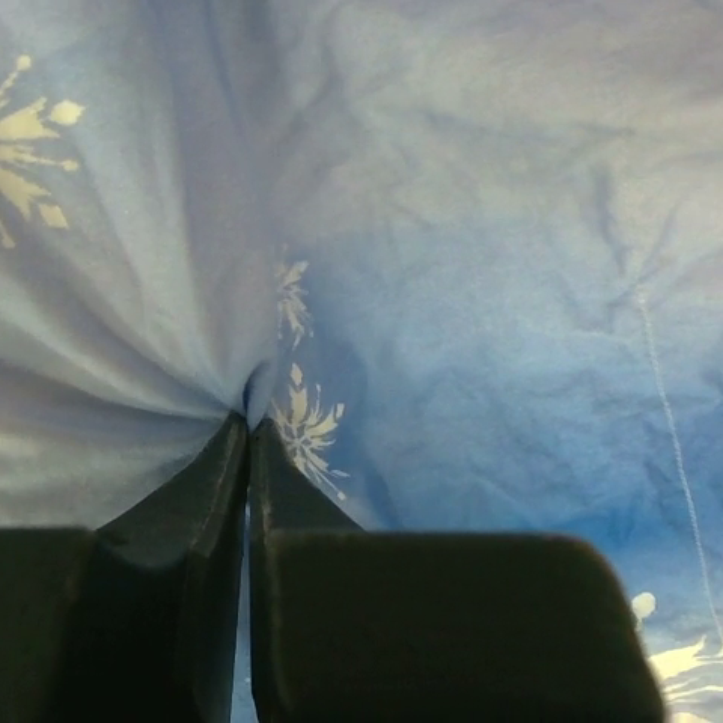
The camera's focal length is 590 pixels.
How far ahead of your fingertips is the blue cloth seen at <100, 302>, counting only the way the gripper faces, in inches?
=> Close to 0.7 in.
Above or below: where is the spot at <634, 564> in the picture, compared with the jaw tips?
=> The spot at <634, 564> appears below the jaw tips in the picture.
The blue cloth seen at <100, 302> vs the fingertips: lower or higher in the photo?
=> In the photo, the blue cloth seen at <100, 302> appears higher than the fingertips.
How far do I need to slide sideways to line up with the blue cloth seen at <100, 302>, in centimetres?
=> Looks like 3.5 cm left.
